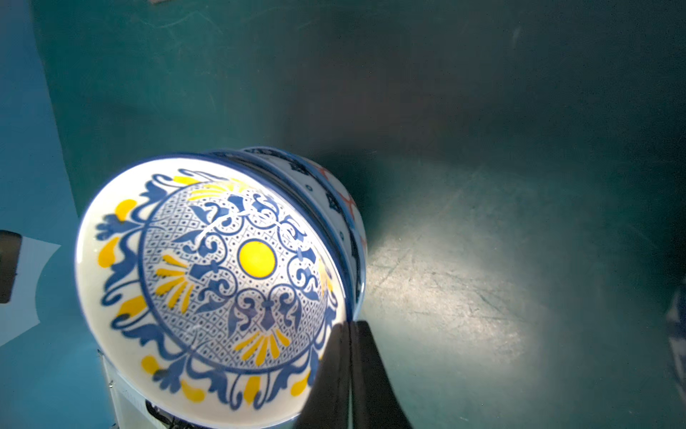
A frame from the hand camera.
Query: Quick one: fingertip distance to the blue-and-yellow bowl @ (215, 283), in inches?
Result: roughly 3.8 inches
